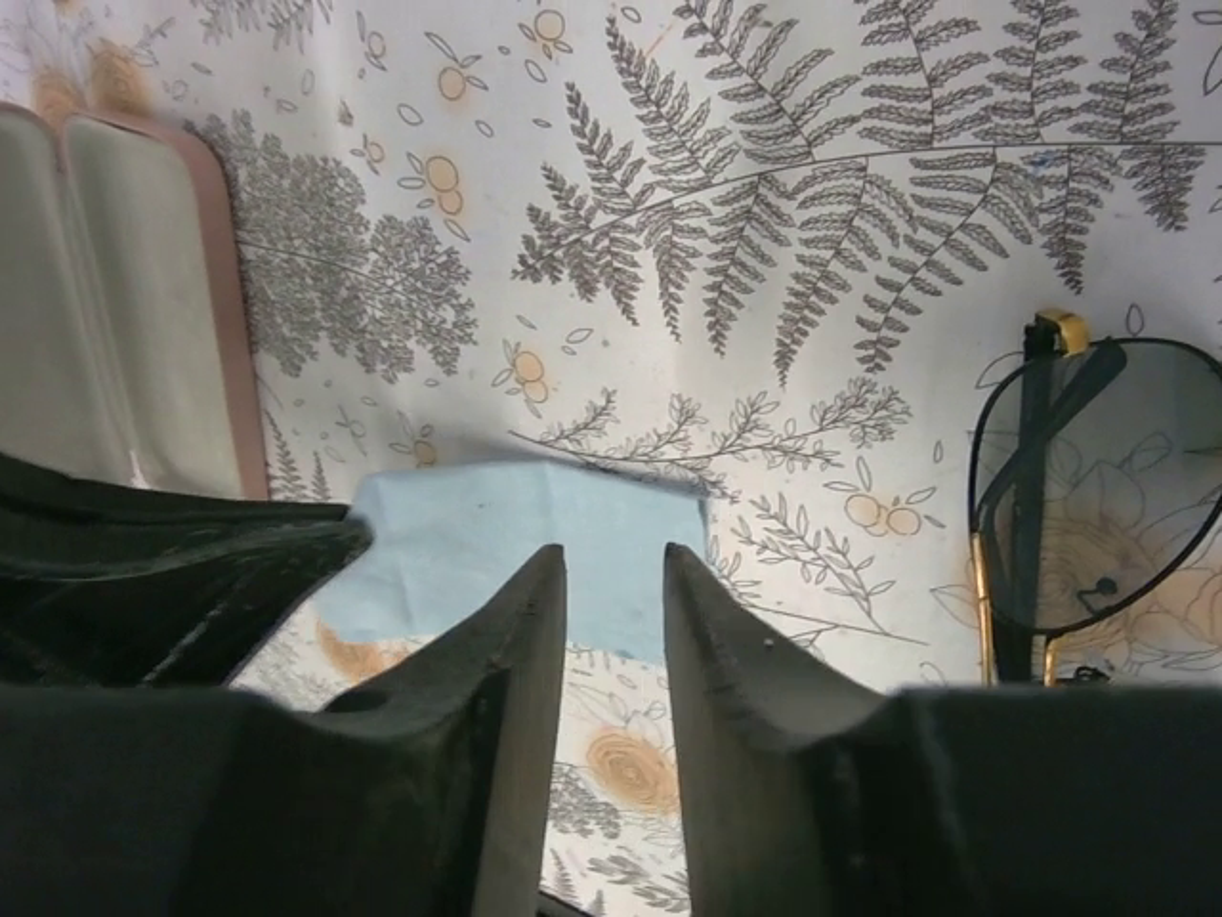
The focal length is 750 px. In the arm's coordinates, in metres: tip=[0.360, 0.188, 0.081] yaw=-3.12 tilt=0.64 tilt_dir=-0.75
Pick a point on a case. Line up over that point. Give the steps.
Case: pixel (125, 348)
Where the gripper would land: (734, 439)
Error right in the image ≈ -0.281 m
Error up in the image ≈ -0.009 m (as if seen from straight overhead; perspective puts the point's pixel above the landing spot)
Image right, in the arm's axes = (cos(yaw), sin(yaw)) = (cos(-3.12), sin(-3.12)) = (-1.000, -0.022)
Image up, in the arm's axes = (-sin(yaw), cos(yaw)) = (0.022, -1.000)
Move = error right × image right + error up × image up = -0.281 × (-1.000, -0.022) + (-0.009) × (0.022, -1.000) = (0.281, 0.015) m
Goal = tip + move = (0.360, 0.188) + (0.281, 0.015) = (0.641, 0.203) m
Distance to move = √(0.281² + 0.015²) = 0.281 m
Lined up already (within 0.02 m)? 0.281 ≥ 0.02, so no
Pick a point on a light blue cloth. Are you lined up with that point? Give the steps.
Light blue cloth: pixel (455, 530)
Where the gripper would land: (734, 439)
Error right in the image ≈ -0.097 m
Error up in the image ≈ -0.050 m
Image right, in the arm's axes = (cos(yaw), sin(yaw)) = (cos(-3.12), sin(-3.12)) = (-1.000, -0.022)
Image up, in the arm's axes = (-sin(yaw), cos(yaw)) = (0.022, -1.000)
Move = error right × image right + error up × image up = -0.097 × (-1.000, -0.022) + (-0.050) × (0.022, -1.000) = (0.096, 0.052) m
Goal = tip + move = (0.360, 0.188) + (0.096, 0.052) = (0.456, 0.240) m
Distance to move = √(0.096² + 0.052²) = 0.109 m
Lined up (within 0.02 m)? 0.109 ≥ 0.02, so no
